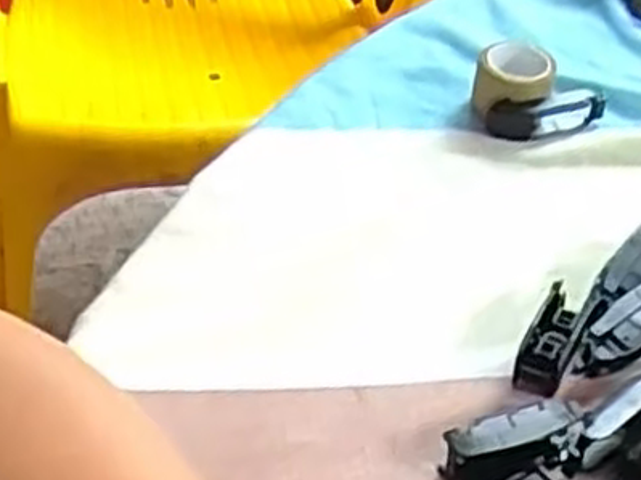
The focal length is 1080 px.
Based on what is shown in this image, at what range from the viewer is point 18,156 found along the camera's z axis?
1.17m

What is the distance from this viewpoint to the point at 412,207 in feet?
1.45

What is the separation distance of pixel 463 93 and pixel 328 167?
0.303 feet

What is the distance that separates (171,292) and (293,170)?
7.9cm

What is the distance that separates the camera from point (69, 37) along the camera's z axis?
1397mm

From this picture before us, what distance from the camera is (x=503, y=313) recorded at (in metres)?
0.41

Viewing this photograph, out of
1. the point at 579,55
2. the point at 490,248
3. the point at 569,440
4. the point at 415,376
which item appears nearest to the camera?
the point at 569,440

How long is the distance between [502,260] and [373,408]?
9.1cm

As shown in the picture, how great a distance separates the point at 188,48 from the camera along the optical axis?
1.42 meters

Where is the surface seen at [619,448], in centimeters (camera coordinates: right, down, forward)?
(9.6, 6.7, 34.7)

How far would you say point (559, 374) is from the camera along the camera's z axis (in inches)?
14.67

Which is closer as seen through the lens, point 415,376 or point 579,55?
point 415,376

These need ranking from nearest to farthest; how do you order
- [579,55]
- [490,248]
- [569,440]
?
[569,440] < [490,248] < [579,55]

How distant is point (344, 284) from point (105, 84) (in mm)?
1097

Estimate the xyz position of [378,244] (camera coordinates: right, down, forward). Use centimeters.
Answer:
(2.3, 0.2, 42.4)

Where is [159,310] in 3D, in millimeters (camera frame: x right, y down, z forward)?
(-59, 26, 401)

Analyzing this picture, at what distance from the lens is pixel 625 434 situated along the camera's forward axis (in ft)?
1.14

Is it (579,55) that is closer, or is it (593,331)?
(593,331)

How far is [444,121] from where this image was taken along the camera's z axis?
0.49 meters

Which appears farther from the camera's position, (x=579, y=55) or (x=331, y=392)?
(x=579, y=55)

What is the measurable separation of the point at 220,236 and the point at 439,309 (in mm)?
91

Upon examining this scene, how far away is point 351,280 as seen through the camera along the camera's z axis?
40.6 centimetres

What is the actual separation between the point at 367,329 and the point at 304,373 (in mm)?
29
